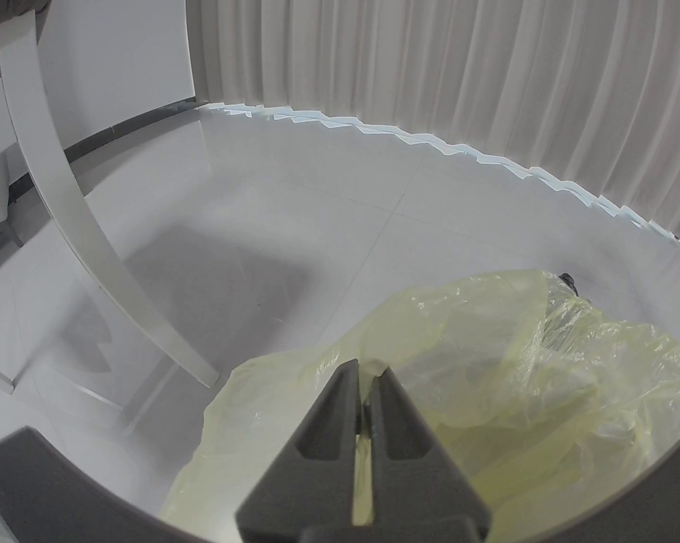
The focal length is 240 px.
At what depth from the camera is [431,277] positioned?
1.551 feet

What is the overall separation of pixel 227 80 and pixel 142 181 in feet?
3.47

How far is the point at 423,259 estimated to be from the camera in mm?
505

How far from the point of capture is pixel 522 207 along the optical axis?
0.68 m

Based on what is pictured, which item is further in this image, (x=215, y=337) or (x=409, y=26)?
(x=409, y=26)

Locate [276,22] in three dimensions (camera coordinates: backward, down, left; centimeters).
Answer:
(-88.7, -132.2, 38.0)

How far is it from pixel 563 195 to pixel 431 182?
669mm

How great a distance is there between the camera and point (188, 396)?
308 mm

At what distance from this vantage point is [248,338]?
378 millimetres

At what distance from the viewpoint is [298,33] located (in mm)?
891

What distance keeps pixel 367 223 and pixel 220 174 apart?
0.54 m

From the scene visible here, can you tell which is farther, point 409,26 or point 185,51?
point 185,51

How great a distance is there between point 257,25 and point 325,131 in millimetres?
837

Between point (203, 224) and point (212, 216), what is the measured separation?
3.3 cm

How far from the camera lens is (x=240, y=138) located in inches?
38.65

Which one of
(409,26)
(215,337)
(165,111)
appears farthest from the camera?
(165,111)

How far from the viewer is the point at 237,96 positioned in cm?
130.6

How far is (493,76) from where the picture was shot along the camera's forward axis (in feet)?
2.25

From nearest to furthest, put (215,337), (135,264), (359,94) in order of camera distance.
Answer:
(215,337)
(135,264)
(359,94)

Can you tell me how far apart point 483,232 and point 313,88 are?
118.8 centimetres

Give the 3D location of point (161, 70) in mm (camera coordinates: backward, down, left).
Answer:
(-1101, -1305, 1260)

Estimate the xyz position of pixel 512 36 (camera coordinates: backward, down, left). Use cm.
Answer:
(-53.2, -89.7, -66.9)
